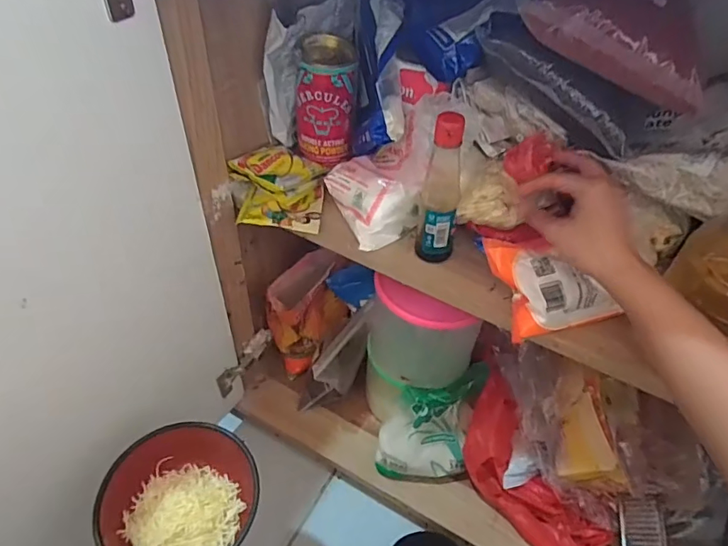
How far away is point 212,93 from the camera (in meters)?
0.493

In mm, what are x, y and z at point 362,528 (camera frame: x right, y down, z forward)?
(-2, 387, 761)

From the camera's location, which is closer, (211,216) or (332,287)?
(211,216)

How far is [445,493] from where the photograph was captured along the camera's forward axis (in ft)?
2.451

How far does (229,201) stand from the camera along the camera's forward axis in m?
0.589

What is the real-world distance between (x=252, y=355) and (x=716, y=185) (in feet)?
2.035

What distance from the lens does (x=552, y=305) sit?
46.6 centimetres

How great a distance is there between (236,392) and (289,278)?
20.0 cm

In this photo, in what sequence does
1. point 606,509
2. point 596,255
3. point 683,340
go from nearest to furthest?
point 683,340 → point 596,255 → point 606,509

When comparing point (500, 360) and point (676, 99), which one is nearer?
point (676, 99)

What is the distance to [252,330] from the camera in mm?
784

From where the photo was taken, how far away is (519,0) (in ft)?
1.303

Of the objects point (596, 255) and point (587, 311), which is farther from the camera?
point (587, 311)

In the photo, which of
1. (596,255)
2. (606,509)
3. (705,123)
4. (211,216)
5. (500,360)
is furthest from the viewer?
(500,360)

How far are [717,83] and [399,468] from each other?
0.598 meters

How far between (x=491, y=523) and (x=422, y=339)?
29.8 centimetres

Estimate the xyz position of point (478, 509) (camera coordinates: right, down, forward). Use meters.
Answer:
(0.166, 0.343, 0.726)

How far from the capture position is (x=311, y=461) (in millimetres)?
824

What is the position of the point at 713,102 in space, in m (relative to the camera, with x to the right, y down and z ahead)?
(0.330, -0.161, 0.468)

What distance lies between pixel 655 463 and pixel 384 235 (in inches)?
17.54

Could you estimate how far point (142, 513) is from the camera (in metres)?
0.505

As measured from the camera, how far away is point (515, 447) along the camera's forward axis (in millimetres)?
679

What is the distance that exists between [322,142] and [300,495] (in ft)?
1.783
